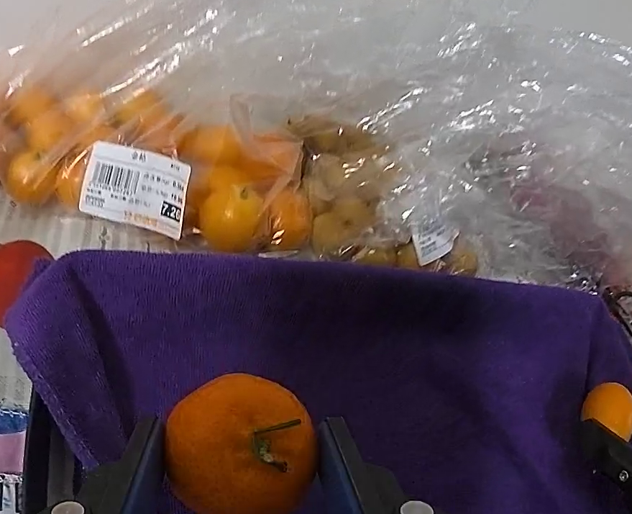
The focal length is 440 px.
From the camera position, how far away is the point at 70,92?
18.2 centimetres

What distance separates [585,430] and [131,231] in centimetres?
24.2

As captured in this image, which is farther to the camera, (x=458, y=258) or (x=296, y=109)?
(x=458, y=258)

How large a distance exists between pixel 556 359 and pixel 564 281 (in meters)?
0.058

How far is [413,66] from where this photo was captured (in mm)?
216

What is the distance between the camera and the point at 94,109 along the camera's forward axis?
0.190 meters

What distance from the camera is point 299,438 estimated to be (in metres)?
0.097

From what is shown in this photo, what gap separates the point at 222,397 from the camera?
98 millimetres

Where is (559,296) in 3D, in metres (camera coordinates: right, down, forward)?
(0.151, 0.019, 0.242)

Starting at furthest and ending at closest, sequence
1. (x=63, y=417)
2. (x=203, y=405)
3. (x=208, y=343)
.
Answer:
(x=208, y=343), (x=63, y=417), (x=203, y=405)

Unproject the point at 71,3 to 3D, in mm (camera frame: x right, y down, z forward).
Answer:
(-107, -125, 161)

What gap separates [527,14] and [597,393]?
213 mm

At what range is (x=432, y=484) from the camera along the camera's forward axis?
0.571 feet

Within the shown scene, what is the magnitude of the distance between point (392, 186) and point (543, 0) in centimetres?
18.7

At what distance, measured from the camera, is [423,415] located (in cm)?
19.5

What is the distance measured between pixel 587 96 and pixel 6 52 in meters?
0.312

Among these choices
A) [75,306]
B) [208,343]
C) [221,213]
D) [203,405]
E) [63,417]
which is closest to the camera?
[203,405]

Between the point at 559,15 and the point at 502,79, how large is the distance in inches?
4.65

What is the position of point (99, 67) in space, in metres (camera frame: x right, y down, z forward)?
(-0.096, -0.093, 0.176)

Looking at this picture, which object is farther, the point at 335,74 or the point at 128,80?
the point at 335,74

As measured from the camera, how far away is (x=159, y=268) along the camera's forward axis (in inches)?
6.34

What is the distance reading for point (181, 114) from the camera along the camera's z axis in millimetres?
204

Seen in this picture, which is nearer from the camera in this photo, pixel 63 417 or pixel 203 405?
pixel 203 405
